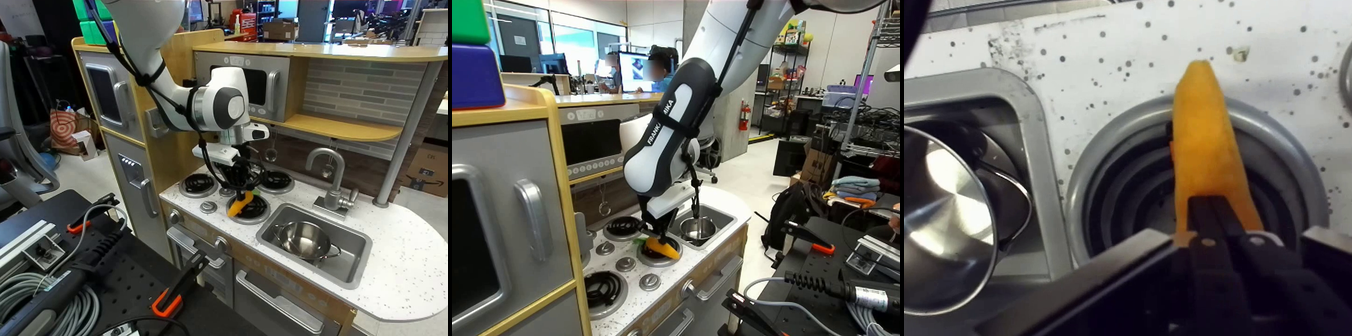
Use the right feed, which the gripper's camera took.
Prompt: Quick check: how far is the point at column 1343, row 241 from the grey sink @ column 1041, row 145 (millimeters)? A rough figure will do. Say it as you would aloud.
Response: One hundred fifty-eight millimetres.

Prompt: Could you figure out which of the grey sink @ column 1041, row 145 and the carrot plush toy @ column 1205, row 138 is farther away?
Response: The grey sink.

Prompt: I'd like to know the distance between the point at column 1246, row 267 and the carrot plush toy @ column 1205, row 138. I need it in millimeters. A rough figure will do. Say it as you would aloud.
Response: Sixty-six millimetres.

